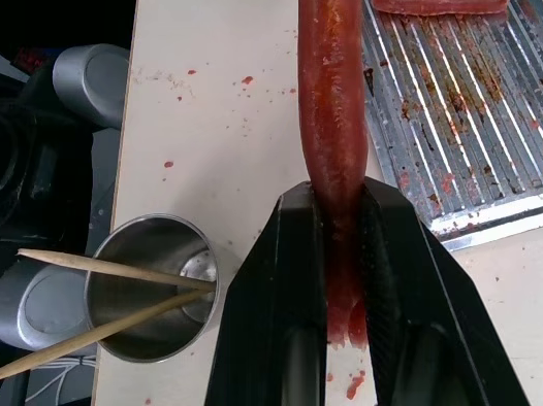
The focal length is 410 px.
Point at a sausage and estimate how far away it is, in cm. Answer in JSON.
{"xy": [331, 97], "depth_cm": 8.7}
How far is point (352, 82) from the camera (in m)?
0.089
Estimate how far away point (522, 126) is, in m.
0.256
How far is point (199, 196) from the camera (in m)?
0.285
